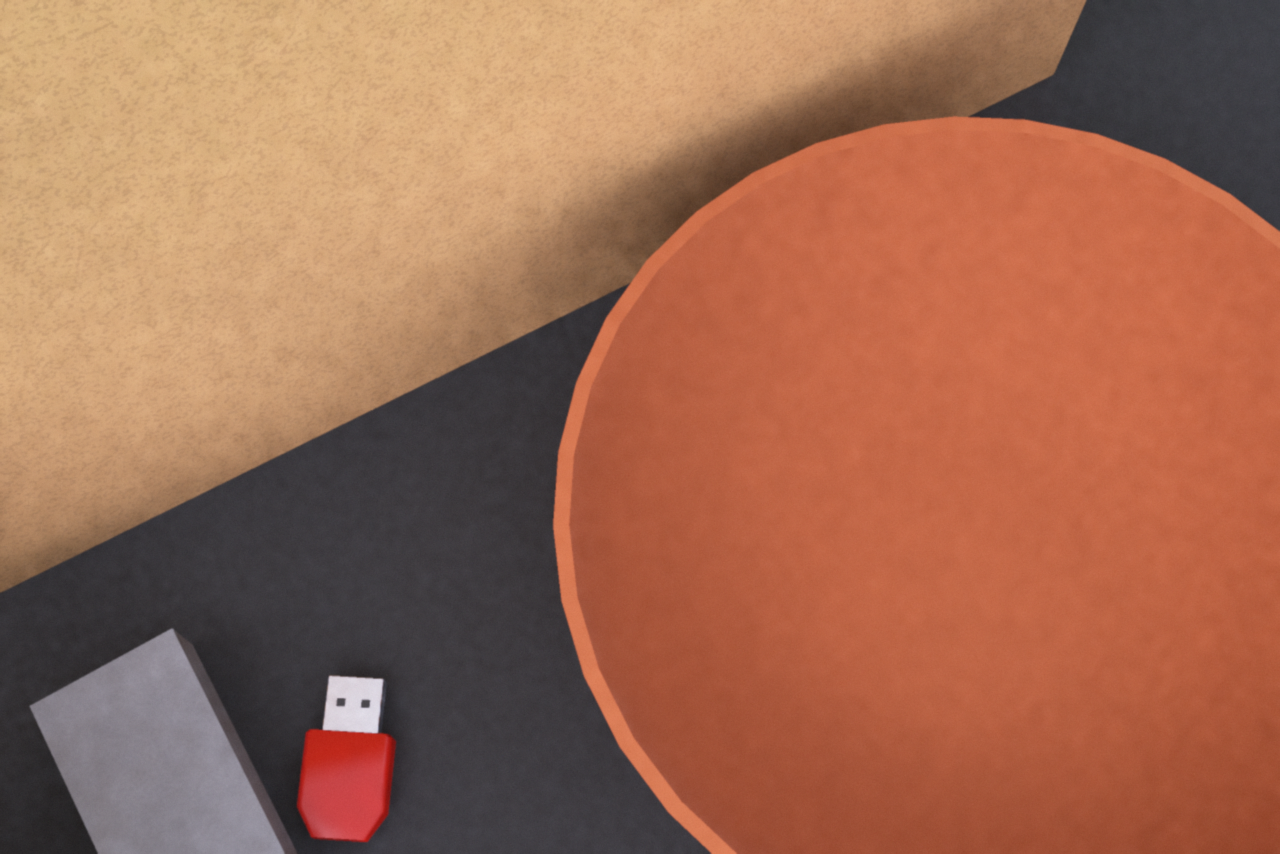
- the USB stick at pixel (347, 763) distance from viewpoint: 14.1 in
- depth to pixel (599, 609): 13.1 in
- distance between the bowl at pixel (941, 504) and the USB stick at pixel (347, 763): 5.6 in
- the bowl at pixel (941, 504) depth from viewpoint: 14.9 in
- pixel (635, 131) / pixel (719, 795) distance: 5.2 in
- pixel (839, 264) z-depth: 14.7 in
